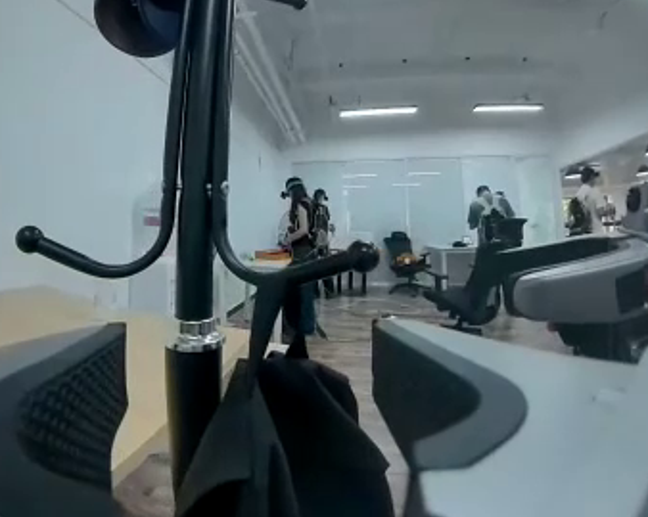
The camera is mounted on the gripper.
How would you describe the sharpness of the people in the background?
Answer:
The people in the background appear soft and lacking in fine detail.
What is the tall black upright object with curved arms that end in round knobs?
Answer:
It appears to be a coat stand.
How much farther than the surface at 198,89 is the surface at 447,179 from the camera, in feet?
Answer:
14.6
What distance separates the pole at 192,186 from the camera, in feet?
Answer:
0.7
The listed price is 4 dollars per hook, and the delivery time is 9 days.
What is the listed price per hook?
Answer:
4 dollars per hook
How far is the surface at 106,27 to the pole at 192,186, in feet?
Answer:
0.8
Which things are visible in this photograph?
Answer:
The photograph shows a black stand with curved hooks, dark fabric hanging from it, several people, office chairs, tables and ceiling lights.
